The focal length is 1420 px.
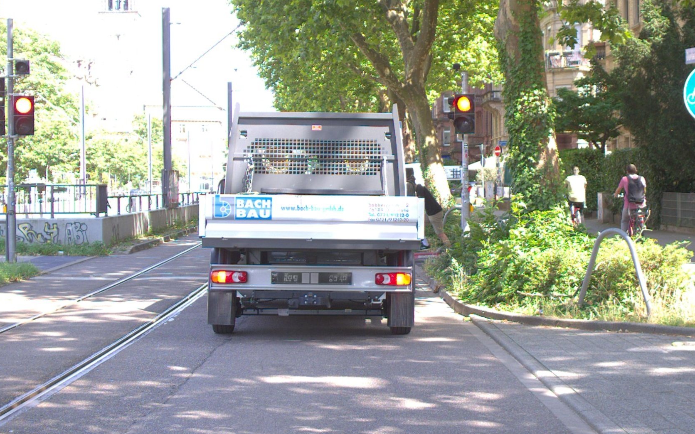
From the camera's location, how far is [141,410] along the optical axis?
9.65 meters

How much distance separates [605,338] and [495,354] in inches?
53.9

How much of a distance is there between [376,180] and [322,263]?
1079mm

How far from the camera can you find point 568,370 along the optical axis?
11.6 metres

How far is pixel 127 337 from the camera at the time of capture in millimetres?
14231

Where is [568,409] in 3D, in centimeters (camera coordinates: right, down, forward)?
(152, 132, 981)

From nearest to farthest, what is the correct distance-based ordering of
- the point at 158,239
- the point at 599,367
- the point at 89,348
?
the point at 599,367, the point at 89,348, the point at 158,239

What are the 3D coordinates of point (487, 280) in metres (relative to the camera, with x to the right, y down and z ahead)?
(1.68, 0.76, 17.13)

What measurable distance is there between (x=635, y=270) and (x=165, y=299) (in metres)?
6.57

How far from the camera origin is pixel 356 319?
1417 cm

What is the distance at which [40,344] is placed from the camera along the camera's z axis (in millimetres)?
13540

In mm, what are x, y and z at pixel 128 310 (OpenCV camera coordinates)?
(-2657, 1120, 17254)

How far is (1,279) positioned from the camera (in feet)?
66.8

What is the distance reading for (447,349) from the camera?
524 inches

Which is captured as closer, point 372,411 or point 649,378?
point 372,411

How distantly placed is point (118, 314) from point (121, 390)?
6.08 meters

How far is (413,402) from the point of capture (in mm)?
10228

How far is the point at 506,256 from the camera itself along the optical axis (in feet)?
54.2

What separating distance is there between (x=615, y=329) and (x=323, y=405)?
4776 millimetres

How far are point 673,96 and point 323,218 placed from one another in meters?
24.5

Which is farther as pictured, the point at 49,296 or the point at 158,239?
the point at 158,239

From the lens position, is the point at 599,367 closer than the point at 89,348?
Yes

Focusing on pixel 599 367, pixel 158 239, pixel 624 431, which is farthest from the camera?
pixel 158 239
